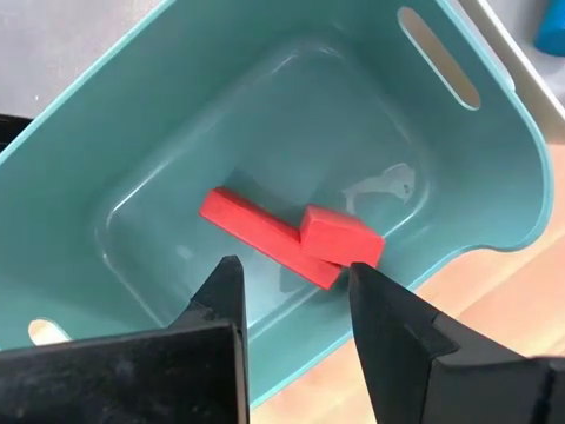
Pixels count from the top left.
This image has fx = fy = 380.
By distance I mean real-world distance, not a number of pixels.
Between the spot at pixel x=454, y=63 and the spot at pixel x=160, y=133, what's the distance? Round it. Tell me briefly.
Close to 14 cm.
Between the spot at pixel x=393, y=344 and the spot at pixel x=452, y=154, what's the distance? Round it. Tell me briefly.
Close to 13 cm.
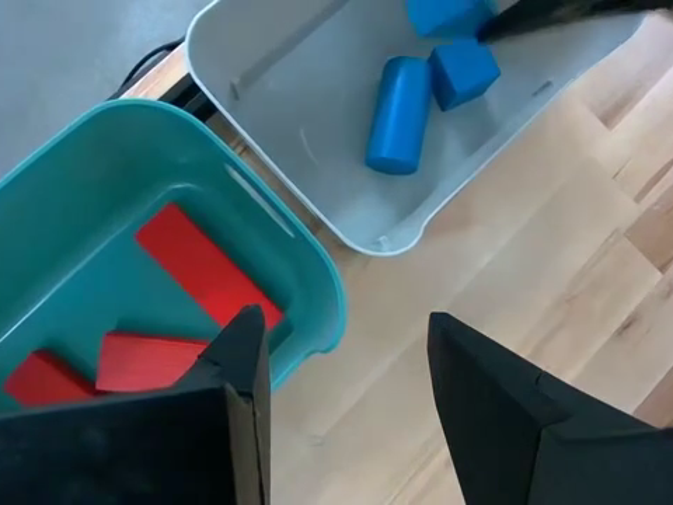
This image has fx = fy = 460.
Between the spot at pixel x=164, y=225 and the spot at pixel x=83, y=352, what's the distance? Round it. Tell me briefly.
Close to 9 cm.
Between the spot at pixel x=609, y=375 and the spot at pixel x=476, y=45, what's the distance? Round it. Tell me briefly.
Close to 22 cm.
